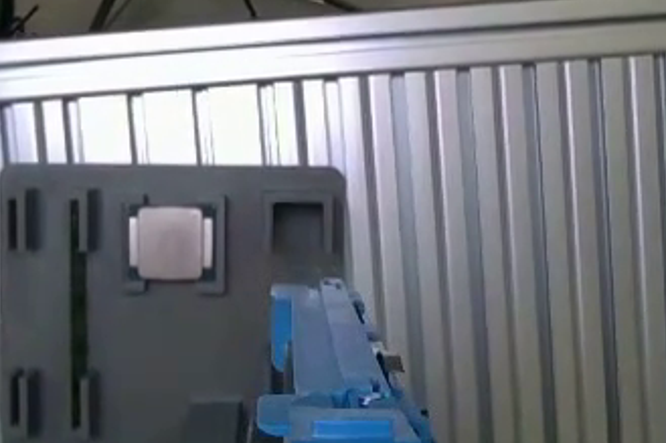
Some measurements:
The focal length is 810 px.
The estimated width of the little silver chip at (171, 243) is 5 cm.
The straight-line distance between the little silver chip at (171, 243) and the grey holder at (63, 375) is 10 cm.
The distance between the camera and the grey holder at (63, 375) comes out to 48 cm.
